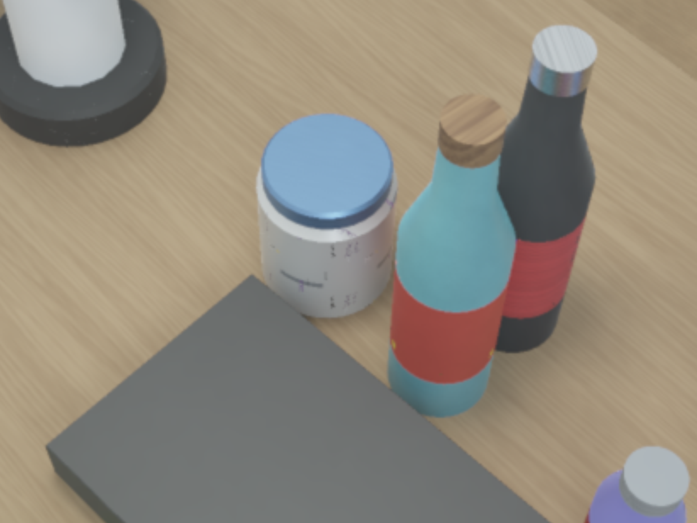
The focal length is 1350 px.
1. What distance separates the box seen at (299, 501) from the spot at (229, 415), in centimeters?
6.4 centimeters
2. What's the depth of the spot at (168, 61) in this frame, in centimeters?
93.5 centimeters
3. How far does the box seen at (299, 501) lie from the point of view of this shot, in centimeters?
71.4 centimeters
4. From the camera, how far is the spot at (139, 401), in centimeters?
74.6 centimeters
5. How far does the camera sit from the spot at (382, 479), in centimeters?
72.2 centimeters
6. Depth of the spot at (621, 162) from the viewer, in centimeters?
89.1 centimeters
